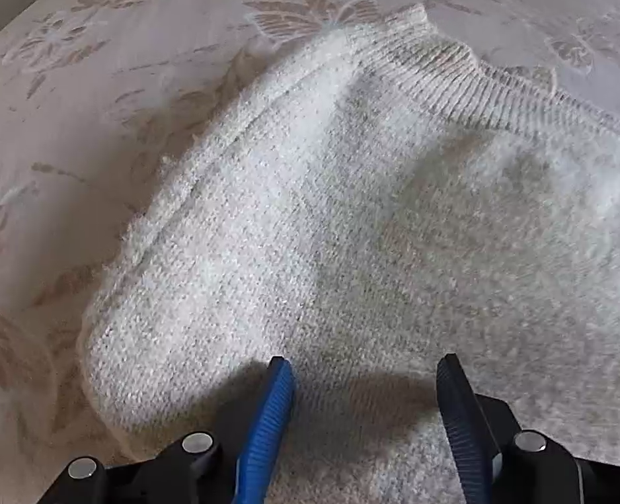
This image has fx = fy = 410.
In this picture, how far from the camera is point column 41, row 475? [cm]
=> 12.0 cm
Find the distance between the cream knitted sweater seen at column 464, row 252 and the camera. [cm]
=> 14.1 cm
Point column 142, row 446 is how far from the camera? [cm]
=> 10.3 cm
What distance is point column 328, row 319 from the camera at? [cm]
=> 13.2 cm
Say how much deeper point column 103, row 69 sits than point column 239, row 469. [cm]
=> 17.7 cm
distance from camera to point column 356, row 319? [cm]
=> 13.2 cm
